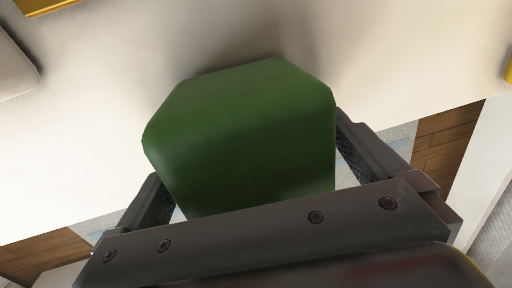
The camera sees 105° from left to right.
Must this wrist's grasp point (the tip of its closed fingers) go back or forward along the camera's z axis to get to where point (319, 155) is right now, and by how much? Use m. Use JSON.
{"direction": "back", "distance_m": 0.062}

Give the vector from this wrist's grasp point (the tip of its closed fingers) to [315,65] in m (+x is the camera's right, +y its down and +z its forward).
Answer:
(0.050, -0.059, 0.006)

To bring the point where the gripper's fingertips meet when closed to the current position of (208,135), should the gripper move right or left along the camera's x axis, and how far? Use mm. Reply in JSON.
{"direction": "left", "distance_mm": 17}

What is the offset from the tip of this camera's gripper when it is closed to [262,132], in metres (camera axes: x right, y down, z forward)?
(0.005, 0.000, -0.072)

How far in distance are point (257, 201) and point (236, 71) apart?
0.267 ft

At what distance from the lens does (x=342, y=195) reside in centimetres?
6.3

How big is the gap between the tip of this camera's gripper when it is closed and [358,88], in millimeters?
106

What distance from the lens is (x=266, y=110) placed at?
8.0cm

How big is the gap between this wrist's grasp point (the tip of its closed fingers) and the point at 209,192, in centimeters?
6.8

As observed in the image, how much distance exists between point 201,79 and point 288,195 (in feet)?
0.297

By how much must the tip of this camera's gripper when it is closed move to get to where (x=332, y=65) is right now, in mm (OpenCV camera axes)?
(65, -60, 8)

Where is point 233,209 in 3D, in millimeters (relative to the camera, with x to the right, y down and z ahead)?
(-12, 34, 104)

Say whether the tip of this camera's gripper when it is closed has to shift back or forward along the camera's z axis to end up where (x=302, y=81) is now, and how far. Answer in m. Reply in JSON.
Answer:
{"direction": "back", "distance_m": 0.069}

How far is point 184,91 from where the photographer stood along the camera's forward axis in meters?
0.113

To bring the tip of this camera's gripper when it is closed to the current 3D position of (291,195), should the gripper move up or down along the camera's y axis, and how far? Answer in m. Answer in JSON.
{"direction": "down", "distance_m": 0.032}

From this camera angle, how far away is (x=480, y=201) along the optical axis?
45.35 inches

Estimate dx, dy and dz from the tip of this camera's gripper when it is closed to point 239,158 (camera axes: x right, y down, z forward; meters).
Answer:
(-0.005, 0.011, -0.067)

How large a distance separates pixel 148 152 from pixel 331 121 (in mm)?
79

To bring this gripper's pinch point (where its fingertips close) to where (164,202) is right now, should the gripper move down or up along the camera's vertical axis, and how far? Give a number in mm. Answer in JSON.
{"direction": "down", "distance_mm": 39}

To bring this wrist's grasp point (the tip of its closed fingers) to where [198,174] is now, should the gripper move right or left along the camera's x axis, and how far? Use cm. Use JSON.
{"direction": "left", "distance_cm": 2.4}
